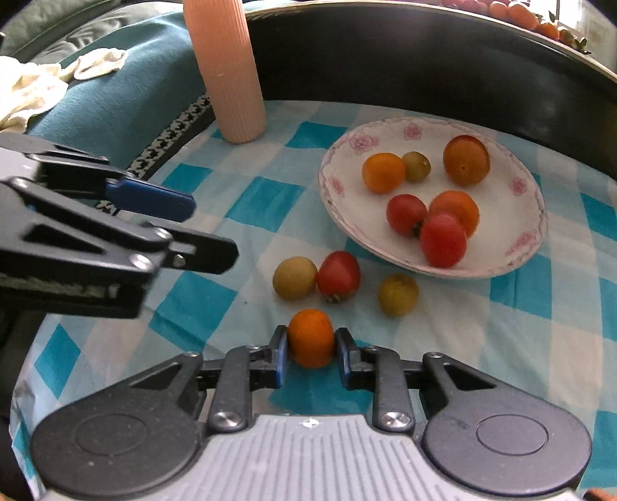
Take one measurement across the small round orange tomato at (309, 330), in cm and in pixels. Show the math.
True size ≈ 3.0 cm
Opposite edges: (307, 309), (315, 368)
Apparent size = √((315 - 307)² + (368 - 309)²) = 60 px
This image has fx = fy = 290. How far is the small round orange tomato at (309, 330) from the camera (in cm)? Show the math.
Distance from the camera = focal length × true size / apparent size = 290 × 3.0 / 60 = 14.5 cm
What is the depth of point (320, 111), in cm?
32.6
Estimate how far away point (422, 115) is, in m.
0.284
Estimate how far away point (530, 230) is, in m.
0.159
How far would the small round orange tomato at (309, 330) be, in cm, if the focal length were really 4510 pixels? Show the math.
Distance from the camera = focal length × true size / apparent size = 4510 × 3.0 / 60 = 225.5 cm
